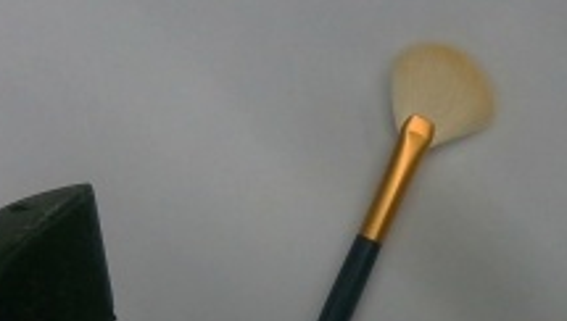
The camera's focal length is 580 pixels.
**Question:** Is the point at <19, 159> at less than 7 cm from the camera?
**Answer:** no

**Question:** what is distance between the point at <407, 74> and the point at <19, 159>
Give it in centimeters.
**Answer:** 11.5 cm

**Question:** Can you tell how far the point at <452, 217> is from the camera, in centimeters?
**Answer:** 15.2 cm

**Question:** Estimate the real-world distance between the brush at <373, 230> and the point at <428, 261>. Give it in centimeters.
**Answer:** 1.8 cm

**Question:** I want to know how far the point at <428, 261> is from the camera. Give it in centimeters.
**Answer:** 15.1 cm

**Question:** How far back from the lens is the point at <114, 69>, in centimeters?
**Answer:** 17.8 cm

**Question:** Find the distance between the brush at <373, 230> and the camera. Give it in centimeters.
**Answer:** 15.0 cm

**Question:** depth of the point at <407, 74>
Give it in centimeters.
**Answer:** 15.7 cm

